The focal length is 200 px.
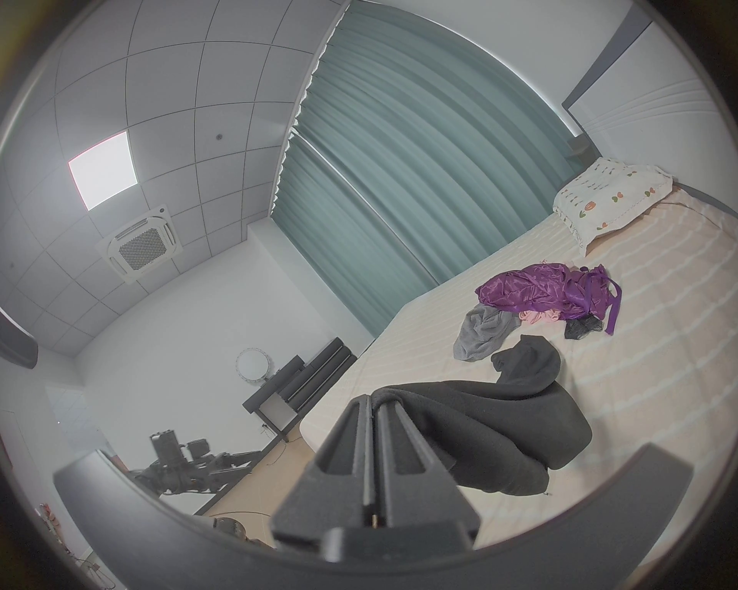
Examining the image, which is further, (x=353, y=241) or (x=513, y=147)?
(x=353, y=241)

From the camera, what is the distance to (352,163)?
1.785 m

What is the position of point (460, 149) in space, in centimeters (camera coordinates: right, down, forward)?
(69.2, -109.7, 120.6)

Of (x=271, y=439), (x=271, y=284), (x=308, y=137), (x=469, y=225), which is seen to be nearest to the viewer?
(x=469, y=225)

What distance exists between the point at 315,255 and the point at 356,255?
0.856 m

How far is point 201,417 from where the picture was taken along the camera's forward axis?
192.1cm

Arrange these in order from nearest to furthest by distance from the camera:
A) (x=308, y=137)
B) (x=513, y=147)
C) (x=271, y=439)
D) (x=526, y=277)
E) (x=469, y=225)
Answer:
(x=526, y=277) → (x=513, y=147) → (x=469, y=225) → (x=308, y=137) → (x=271, y=439)

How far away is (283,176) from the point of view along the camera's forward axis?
2.465 meters

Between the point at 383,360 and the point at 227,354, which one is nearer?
the point at 383,360

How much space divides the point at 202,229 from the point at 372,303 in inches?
103.57

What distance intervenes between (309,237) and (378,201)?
1382 mm

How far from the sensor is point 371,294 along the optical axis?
271.9 cm

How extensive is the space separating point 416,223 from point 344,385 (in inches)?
59.25

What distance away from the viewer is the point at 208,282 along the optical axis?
262.8cm

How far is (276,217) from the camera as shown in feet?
10.279

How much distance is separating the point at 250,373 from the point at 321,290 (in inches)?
64.94

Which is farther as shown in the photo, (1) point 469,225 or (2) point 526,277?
(1) point 469,225

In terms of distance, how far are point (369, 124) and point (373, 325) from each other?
2607mm

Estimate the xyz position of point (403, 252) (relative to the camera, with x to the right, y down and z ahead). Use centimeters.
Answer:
(36.8, -45.0, 203.7)

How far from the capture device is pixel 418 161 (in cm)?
144.0

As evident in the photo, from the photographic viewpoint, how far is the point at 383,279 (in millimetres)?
2420

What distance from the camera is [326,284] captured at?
3.221 metres

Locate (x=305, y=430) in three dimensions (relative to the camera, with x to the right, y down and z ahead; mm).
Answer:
(-371, 794, 1009)
